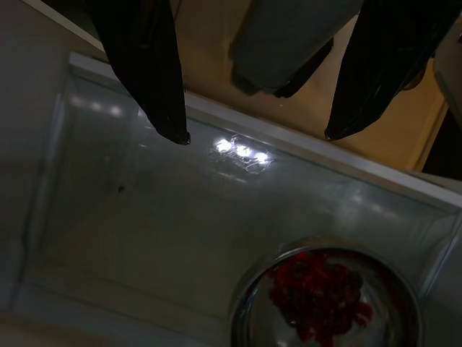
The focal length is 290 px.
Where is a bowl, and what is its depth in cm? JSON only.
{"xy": [325, 297], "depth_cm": 30.9}
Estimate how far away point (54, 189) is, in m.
0.329
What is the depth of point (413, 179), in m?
0.301
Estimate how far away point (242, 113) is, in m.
0.307
